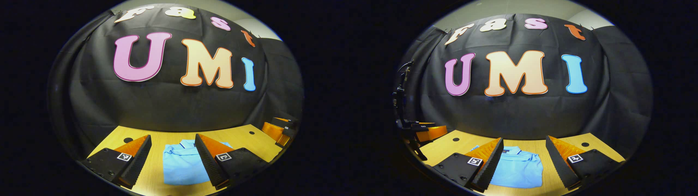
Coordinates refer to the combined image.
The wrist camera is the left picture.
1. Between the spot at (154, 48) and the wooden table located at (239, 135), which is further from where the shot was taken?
wooden table located at (239, 135)
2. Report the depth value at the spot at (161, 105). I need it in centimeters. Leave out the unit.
41.5
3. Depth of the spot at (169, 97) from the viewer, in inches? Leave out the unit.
16.0
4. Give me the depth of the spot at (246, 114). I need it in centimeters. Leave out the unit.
50.7
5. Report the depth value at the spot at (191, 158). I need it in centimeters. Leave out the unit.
27.2
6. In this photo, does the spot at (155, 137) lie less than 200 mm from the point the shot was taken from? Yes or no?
No
